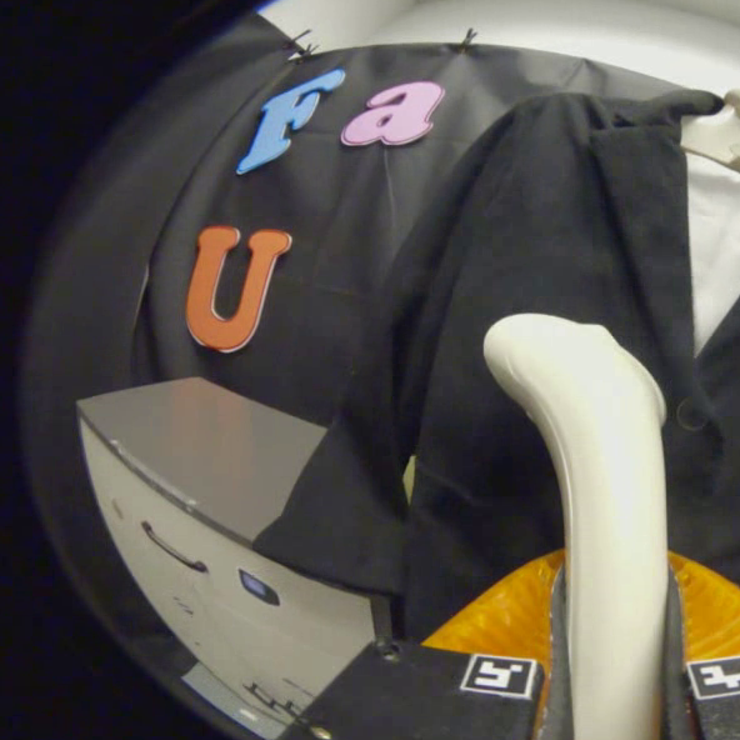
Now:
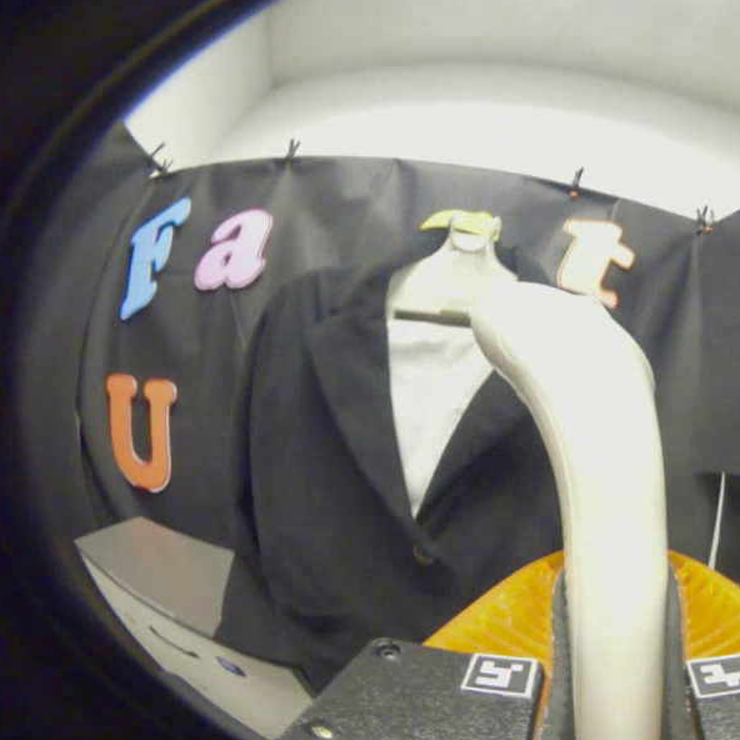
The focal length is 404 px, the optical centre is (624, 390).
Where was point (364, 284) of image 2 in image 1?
[664, 108]
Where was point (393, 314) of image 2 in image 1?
[684, 148]
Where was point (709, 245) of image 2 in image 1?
out of view
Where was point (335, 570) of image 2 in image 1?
hidden
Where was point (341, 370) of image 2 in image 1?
[638, 174]
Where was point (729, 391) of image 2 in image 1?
out of view
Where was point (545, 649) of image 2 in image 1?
on the gripper
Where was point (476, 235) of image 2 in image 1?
out of view
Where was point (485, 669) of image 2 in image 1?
on the gripper
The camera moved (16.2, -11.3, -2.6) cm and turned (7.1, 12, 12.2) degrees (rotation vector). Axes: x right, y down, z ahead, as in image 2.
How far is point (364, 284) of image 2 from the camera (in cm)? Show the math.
Match in image 1: (664, 108)
Lens distortion: too large to triangulate
Depth by eye ≈ 30.6 cm
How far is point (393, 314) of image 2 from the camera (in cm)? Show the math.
Match in image 1: (684, 148)
Lens distortion: too large to triangulate
Depth by eye ≈ 32.9 cm
